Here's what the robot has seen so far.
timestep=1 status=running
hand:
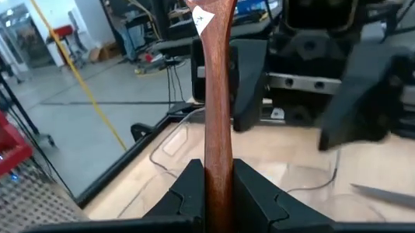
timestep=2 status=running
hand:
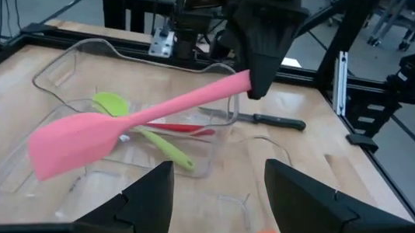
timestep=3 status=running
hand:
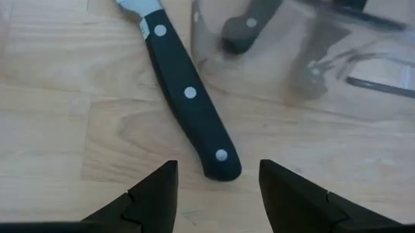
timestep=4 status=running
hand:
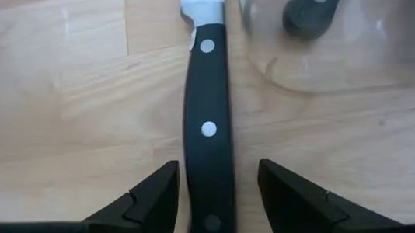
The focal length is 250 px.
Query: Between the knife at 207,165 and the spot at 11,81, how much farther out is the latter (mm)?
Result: About 36mm
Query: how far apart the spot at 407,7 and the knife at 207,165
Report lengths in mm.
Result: About 110mm
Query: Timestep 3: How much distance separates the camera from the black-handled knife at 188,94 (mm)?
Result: About 138mm
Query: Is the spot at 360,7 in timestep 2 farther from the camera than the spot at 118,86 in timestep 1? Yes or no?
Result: No
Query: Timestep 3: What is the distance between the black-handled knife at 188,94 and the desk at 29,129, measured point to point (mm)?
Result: About 90mm
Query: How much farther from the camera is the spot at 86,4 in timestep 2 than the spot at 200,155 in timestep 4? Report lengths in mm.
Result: 3029mm
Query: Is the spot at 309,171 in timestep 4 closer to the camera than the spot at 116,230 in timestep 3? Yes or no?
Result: No
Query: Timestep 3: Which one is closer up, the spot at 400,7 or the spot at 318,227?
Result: The spot at 318,227
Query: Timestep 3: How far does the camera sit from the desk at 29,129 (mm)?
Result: About 132mm
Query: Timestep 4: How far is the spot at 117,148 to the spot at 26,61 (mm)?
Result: About 77mm
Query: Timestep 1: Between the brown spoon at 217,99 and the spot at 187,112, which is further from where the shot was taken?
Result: The spot at 187,112
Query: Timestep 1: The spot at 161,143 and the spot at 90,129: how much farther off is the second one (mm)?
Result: About 2542mm
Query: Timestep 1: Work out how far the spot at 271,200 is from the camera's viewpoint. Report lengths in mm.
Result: About 69mm
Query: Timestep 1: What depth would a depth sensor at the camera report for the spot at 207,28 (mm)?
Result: About 120mm
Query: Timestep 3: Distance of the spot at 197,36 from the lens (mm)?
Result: About 151mm
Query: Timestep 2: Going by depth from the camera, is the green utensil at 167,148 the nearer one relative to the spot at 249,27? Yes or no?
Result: No
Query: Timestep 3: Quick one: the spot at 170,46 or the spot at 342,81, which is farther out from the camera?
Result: The spot at 342,81
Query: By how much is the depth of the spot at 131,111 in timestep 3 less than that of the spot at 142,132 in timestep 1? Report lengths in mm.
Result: 524mm
